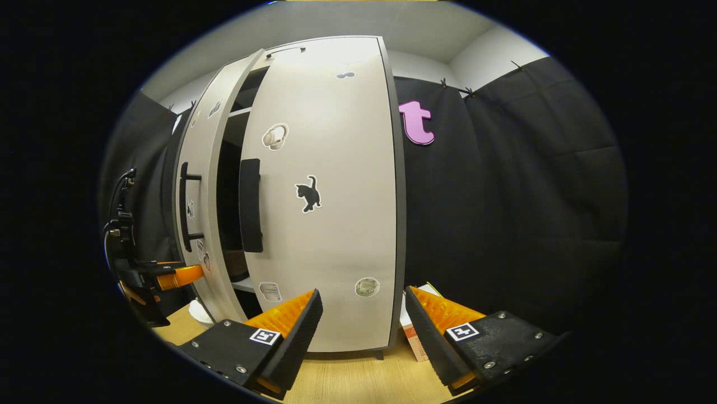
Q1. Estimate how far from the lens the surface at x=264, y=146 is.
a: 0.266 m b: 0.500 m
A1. a

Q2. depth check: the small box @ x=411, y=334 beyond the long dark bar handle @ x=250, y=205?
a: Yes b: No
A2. a

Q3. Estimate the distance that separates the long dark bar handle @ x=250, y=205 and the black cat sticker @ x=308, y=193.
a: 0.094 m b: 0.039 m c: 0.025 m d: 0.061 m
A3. a

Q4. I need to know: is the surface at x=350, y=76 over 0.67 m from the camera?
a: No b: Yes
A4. a

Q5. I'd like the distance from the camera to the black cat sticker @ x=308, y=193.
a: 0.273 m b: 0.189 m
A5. a

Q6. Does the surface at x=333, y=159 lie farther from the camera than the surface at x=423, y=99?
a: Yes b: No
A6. b

